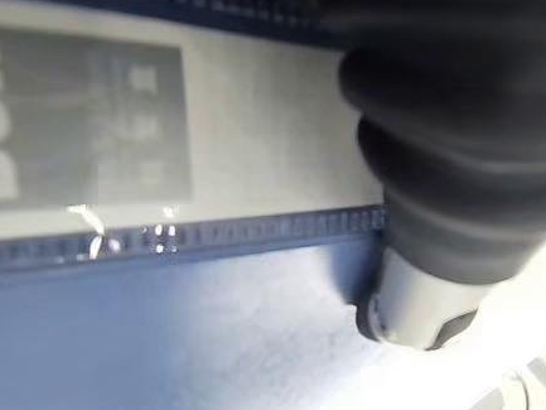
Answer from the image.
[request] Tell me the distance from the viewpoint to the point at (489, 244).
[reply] About 73mm from the camera.
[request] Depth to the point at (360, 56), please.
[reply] I'd estimate 68mm.
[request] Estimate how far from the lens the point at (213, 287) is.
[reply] Roughly 81mm from the viewpoint.
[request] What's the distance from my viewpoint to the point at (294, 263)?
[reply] Depth: 88mm.
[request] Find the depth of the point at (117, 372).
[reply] Estimated at 81mm.
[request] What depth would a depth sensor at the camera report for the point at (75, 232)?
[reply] 64mm, roughly.
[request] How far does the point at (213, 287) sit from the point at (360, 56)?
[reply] I'd say 50mm.
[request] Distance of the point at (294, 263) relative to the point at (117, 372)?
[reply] Somewhere around 46mm.
